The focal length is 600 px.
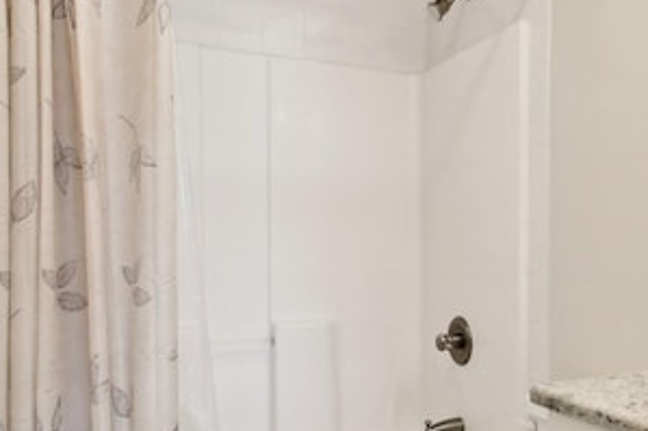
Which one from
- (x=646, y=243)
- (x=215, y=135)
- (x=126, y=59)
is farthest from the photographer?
(x=215, y=135)

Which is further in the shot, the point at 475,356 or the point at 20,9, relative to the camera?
the point at 475,356

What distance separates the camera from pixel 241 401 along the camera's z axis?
220 centimetres

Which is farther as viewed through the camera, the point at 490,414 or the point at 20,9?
the point at 490,414

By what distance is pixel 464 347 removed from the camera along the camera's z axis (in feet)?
6.46

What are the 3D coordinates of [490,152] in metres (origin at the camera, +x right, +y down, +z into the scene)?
(0.55, -0.20, 1.89)

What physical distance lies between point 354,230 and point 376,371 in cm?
56

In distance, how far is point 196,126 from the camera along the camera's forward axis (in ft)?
7.24

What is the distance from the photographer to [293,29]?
91.3 inches

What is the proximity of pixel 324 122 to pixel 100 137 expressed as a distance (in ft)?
3.49

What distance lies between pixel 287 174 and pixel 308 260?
0.33m

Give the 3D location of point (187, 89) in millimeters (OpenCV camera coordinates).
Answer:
(-426, -412, 2199)

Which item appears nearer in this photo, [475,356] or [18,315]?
[18,315]

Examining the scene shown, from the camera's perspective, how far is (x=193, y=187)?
220cm

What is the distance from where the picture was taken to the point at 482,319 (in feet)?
6.24

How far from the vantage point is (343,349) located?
2314 mm

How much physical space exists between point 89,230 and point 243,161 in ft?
3.12

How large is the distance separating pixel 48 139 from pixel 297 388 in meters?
1.25

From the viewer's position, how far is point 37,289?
1.32 m

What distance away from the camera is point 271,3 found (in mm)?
2300

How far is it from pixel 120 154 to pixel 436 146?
47.1 inches

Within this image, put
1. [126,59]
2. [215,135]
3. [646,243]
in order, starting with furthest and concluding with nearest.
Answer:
[215,135] → [126,59] → [646,243]

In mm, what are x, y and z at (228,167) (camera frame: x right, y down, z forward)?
(-305, -158, 2237)
